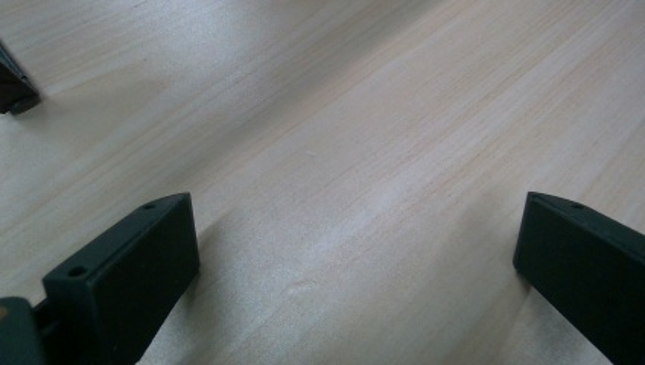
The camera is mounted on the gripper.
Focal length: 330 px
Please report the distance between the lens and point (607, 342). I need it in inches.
2.5
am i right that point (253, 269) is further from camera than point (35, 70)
Nope.
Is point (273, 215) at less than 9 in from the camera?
Yep.
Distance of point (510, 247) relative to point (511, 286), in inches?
0.6
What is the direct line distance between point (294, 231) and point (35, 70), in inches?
6.3
